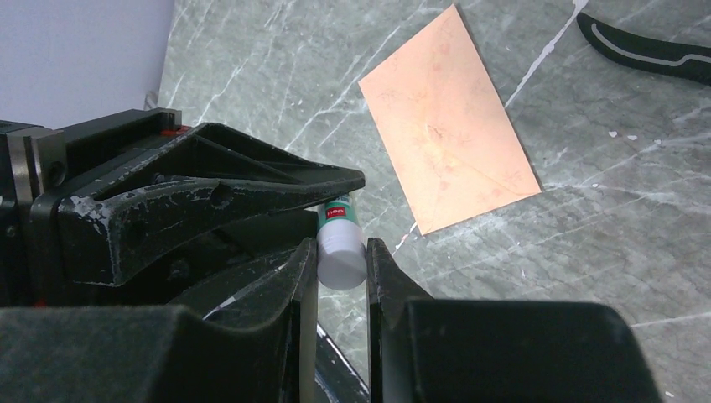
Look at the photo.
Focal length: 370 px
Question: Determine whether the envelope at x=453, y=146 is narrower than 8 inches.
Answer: yes

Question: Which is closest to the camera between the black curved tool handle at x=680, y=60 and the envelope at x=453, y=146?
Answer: black curved tool handle

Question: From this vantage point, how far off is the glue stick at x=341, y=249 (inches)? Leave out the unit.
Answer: 5.0

